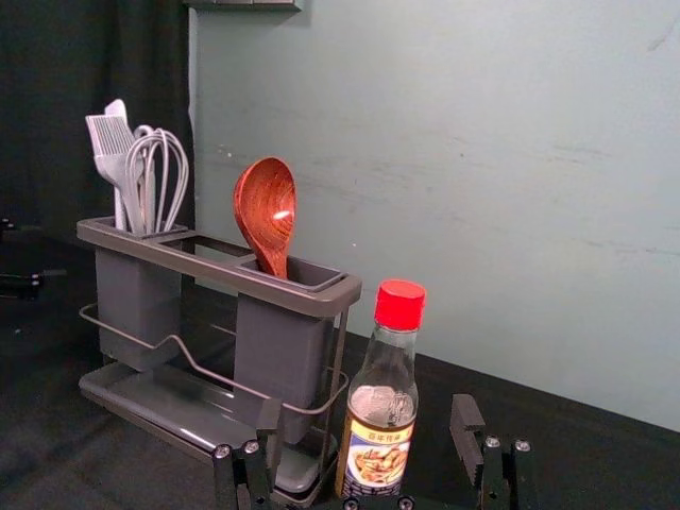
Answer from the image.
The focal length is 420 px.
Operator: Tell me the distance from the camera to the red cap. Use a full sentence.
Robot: The distance between the lens and the red cap is 247 millimeters.
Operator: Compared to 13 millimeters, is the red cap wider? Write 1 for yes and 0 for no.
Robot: 1
